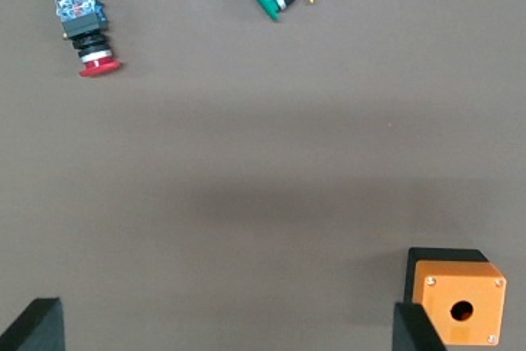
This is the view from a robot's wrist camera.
- the orange box seen at <458, 285> forward separation from the fingertips along the gripper's pointing direction: 347 millimeters
- side shift to align with the orange box seen at <458, 285>: right: 192 millimeters
